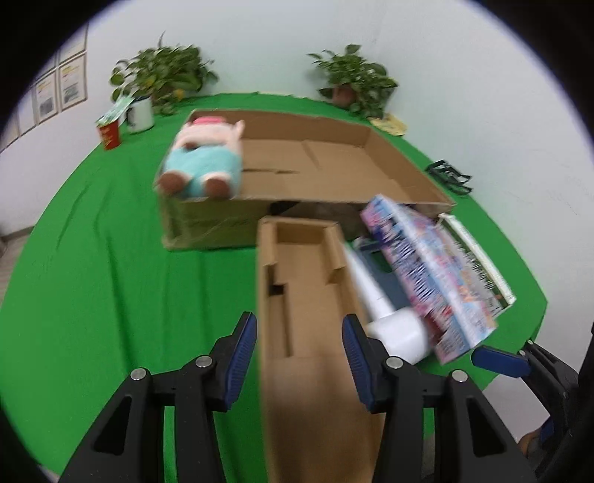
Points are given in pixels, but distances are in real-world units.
Distance from the spot at pixel column 441, row 411 to the spot at pixel column 382, row 407?
=> My estimate is 0.023 meters.
Find the depth of the spot at pixel column 263, row 82.
=> About 0.914 meters.
What's the camera depth reading for the spot at pixel column 293, row 77?
=> That's 0.929 meters.
How far off is the spot at pixel column 361, row 175 from whoever took this picture?
=> Its depth is about 0.425 meters.
